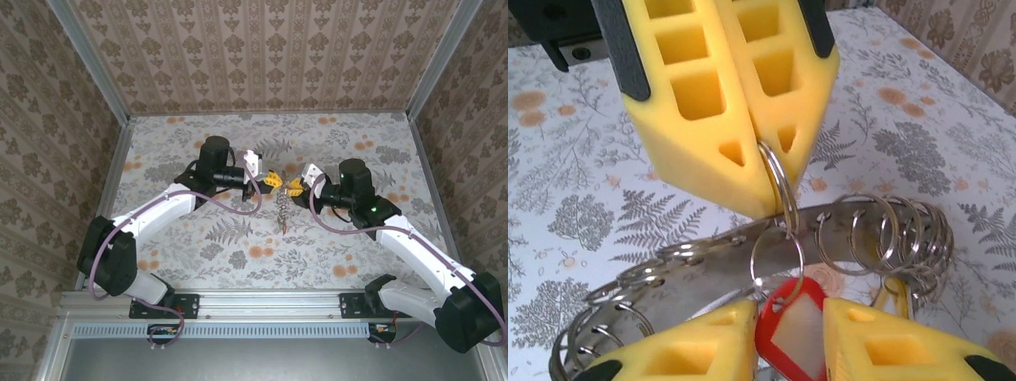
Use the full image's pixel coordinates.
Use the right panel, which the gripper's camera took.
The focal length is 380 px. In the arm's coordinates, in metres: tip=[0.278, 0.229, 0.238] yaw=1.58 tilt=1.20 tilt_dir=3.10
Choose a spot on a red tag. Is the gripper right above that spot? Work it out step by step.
Red tag: pixel (794, 347)
Going straight down, the gripper lands at: (791, 317)
Offset right in the picture: about 0.001 m
Offset up in the picture: about -0.006 m
Picture right, in the arm's axes = (cos(yaw), sin(yaw)) = (cos(1.58), sin(1.58)) = (-0.009, 1.000)
Picture up, in the arm's axes = (-sin(yaw), cos(yaw)) = (-1.000, -0.009)
Move = offset right * picture right + offset up * picture up = 0.001 * (-0.009, 1.000) + (-0.006) * (-1.000, -0.009) = (0.006, 0.001) m
Goal = tip + move = (0.278, 0.229) + (0.006, 0.001) = (0.284, 0.230) m
Distance to move = sqrt(0.006^2 + 0.001^2) = 0.006 m
Lined up (within 0.02 m)? 0.006 < 0.02, so yes
